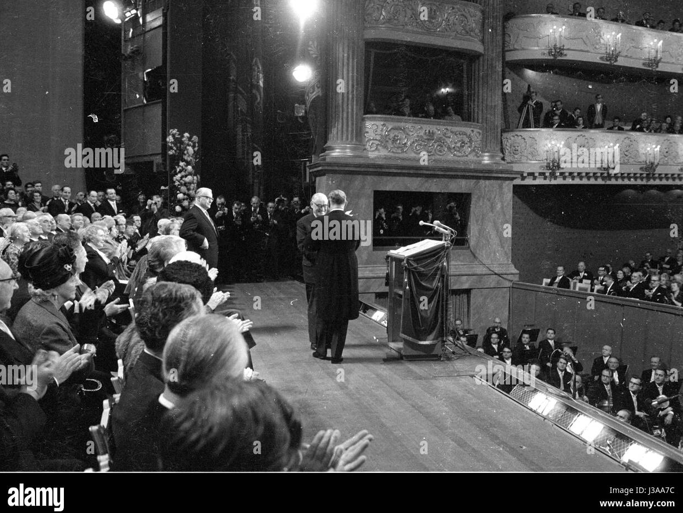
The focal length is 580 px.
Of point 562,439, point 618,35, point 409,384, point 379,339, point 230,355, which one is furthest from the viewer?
point 618,35

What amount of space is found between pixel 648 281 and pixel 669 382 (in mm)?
3014

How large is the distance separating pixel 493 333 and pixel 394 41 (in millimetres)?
5971

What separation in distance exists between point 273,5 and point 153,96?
3.89 metres

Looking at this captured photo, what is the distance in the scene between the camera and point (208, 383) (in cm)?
181

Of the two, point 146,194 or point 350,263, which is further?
point 146,194

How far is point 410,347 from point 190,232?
8.42 ft

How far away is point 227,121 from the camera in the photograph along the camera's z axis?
42.8ft

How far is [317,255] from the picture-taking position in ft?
19.1

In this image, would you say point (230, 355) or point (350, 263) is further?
point (350, 263)

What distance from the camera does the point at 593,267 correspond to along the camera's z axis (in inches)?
588

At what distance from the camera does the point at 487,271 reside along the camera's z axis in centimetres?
1223

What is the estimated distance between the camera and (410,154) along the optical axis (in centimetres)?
1157

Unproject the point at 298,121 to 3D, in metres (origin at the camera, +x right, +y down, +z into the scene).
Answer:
(-1.08, -3.42, 14.55)

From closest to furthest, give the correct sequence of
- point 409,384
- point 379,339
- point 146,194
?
point 409,384 < point 379,339 < point 146,194

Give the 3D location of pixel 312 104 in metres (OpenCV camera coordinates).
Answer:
(-0.60, -3.08, 11.64)

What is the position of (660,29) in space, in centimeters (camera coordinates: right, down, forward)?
(748, -532, 1349)

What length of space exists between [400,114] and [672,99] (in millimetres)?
8374

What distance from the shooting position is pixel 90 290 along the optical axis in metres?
3.99

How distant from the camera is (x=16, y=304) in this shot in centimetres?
334

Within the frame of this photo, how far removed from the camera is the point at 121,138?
12226 mm

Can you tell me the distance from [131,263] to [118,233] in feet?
1.71

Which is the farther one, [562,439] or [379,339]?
[379,339]
